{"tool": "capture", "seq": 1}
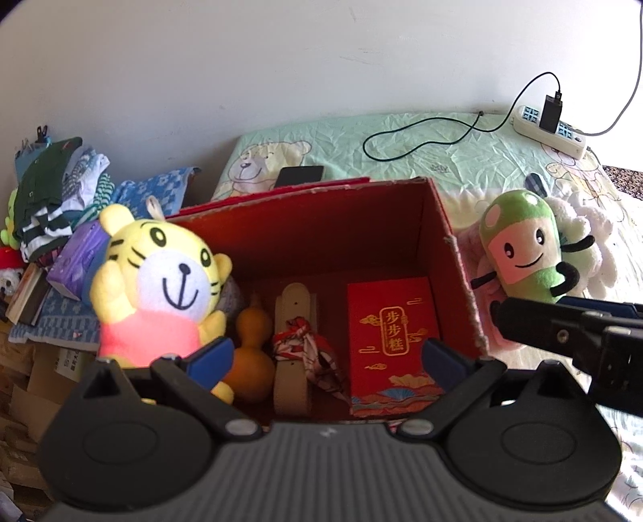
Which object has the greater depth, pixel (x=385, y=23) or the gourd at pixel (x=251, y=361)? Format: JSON {"result": "pixel (x=385, y=23)"}
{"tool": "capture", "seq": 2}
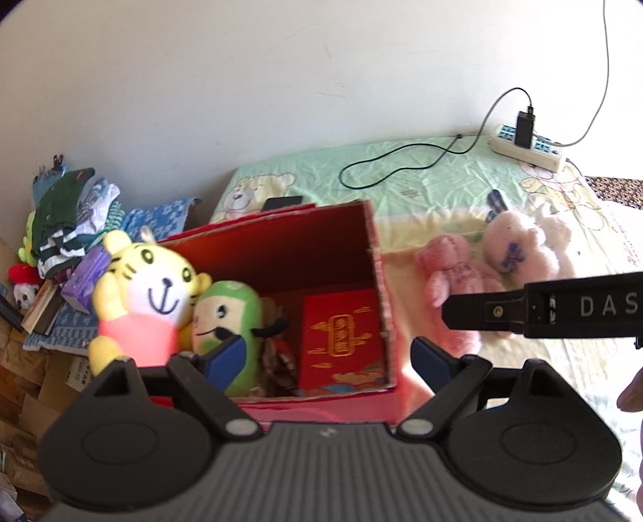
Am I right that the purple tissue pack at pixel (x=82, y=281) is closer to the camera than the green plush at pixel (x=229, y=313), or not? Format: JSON {"result": false}
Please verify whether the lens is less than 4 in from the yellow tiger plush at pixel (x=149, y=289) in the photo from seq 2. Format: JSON {"result": false}
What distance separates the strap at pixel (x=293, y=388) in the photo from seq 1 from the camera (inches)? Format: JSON {"result_in": 9.7}
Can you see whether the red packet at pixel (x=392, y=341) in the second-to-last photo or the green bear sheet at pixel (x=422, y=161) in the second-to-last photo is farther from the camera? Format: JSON {"result": "green bear sheet"}
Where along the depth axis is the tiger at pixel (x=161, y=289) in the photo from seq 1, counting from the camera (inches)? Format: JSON {"result_in": 7.9}
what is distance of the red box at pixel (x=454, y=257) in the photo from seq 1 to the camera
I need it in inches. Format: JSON {"result_in": 7.6}
